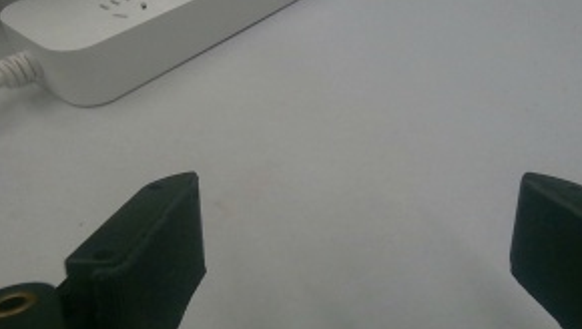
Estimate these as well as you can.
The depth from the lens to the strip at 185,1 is 9.1 in.
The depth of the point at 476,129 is 8.1 in.
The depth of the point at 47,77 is 8.3 in.
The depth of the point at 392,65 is 9.6 in.
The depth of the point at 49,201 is 6.9 in.
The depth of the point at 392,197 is 6.9 in.
